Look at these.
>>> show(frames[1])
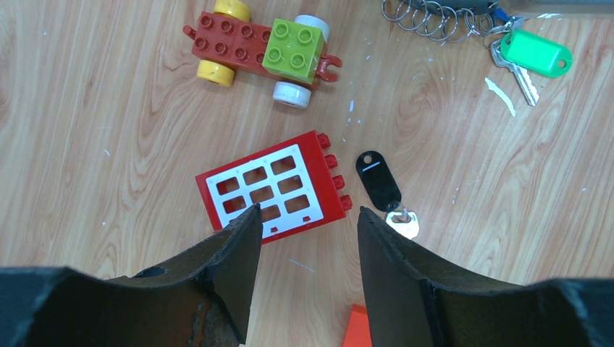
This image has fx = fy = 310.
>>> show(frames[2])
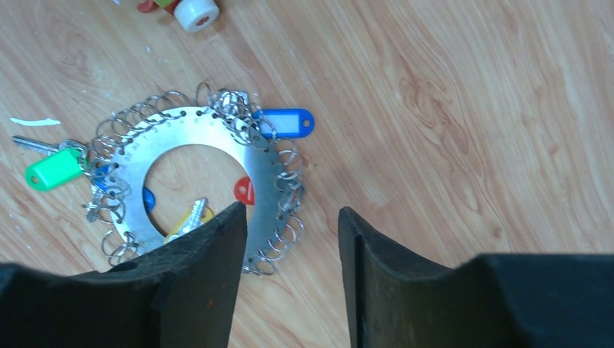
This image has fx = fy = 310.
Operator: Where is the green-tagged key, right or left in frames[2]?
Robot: left
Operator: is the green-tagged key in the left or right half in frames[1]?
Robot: right
